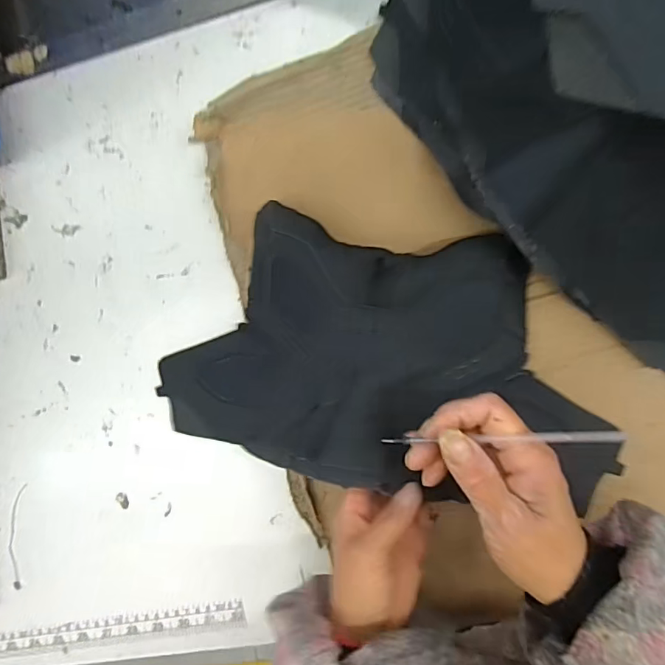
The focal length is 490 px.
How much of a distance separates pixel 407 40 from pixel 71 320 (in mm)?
370

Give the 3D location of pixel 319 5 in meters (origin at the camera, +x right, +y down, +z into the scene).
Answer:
(-0.011, -0.270, 0.409)

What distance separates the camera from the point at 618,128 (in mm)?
274

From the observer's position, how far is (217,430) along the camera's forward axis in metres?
0.416

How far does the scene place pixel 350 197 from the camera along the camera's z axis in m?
0.414

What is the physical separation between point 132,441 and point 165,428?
0.112 ft

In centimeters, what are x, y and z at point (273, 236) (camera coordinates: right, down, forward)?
(-4.4, -7.2, 37.2)

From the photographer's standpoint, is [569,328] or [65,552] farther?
[65,552]

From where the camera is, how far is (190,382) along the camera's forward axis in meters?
0.426

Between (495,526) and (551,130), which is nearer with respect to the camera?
(495,526)

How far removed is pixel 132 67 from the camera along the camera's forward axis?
0.436m

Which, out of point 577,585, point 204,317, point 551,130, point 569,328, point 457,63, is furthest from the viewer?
point 204,317

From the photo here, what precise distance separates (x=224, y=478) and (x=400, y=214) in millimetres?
270

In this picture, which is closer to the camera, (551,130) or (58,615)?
(551,130)

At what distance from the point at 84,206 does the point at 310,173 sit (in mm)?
208

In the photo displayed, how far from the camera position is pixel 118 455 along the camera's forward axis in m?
0.444

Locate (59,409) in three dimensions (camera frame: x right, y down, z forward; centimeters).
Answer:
(-24.9, 7.0, 45.1)

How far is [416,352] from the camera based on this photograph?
1.136 feet

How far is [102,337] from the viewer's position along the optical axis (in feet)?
1.458

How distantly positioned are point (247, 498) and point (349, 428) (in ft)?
0.454

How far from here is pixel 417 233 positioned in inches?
15.95

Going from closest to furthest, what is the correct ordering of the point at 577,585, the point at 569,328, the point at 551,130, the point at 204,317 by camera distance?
the point at 577,585 < the point at 551,130 < the point at 569,328 < the point at 204,317

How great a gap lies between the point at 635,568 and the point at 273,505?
269 mm
